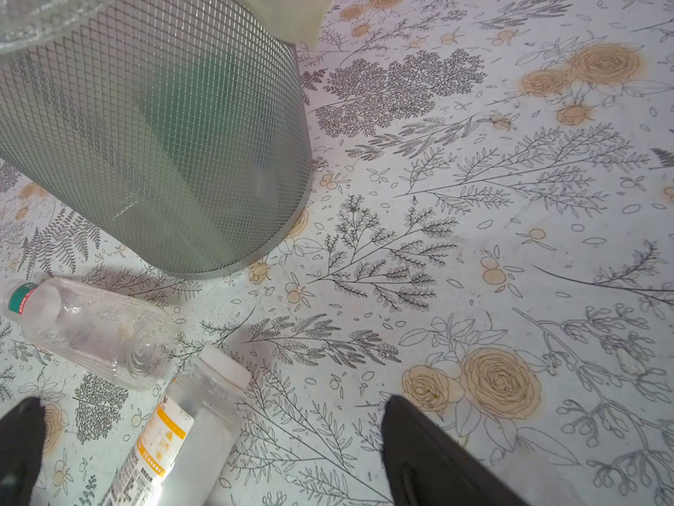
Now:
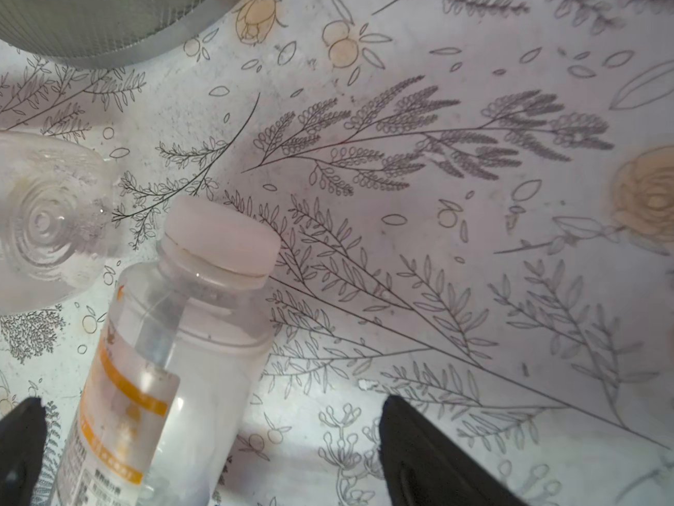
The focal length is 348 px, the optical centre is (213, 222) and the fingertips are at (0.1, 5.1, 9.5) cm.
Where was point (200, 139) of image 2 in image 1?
[223, 322]
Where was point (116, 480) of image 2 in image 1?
[151, 474]
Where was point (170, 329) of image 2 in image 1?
[194, 398]
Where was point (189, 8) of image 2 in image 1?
[229, 264]
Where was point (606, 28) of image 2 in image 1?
[395, 310]
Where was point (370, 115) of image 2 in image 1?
[303, 327]
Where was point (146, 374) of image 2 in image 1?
[179, 416]
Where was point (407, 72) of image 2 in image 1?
[319, 311]
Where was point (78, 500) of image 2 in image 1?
[127, 488]
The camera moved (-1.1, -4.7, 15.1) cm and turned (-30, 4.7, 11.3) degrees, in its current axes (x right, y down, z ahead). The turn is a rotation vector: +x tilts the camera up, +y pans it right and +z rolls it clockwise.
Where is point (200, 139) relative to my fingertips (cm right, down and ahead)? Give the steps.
Same point in image 1: (223, 322)
Lens distortion: small
With the camera's turn undone = (223, 322) rotated by (30, -4.7, -11.3) degrees = (195, 136)
Parallax in x = 195 − 200 = -5 px, too small to triangulate
Depth by eye ≈ 15.6 cm
Right of the camera ≈ -0.6 cm
Down from the camera ≈ -3.5 cm
Offset = (right, down, depth) − fingertips = (-0.6, -3.5, 15.6) − (0.1, 5.1, 9.5) = (-0.7, -8.6, 6.1) cm
If I closed now, would that point be between the fingertips? no
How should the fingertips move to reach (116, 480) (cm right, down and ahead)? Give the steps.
Same point in image 1: (151, 474)
Lens distortion: small
With the camera's turn undone = (151, 474) rotated by (30, -4.7, -11.3) degrees = (161, 268)
Parallax in y = 268 − 480 = -212 px
Pixels from centre = 268 − 222 = 46 px
Depth = (focal length × move down − pixels from centre × move ahead) / parallax = (348 × (-4.7) − 46 × 15.1) / (-212) = (-1635.6 − 694.6) / (-212) = -2330.2 / (-212) = 11.0 cm
Right of the camera ≈ -3.1 cm
Down from the camera ≈ 7.6 cm
Offset = (right, down, depth) − fingertips = (-3.1, 7.6, 11.0) − (0.1, 5.1, 9.5) = (-3.2, 2.5, 1.5) cm
If I closed now, would that point be between the fingertips? no
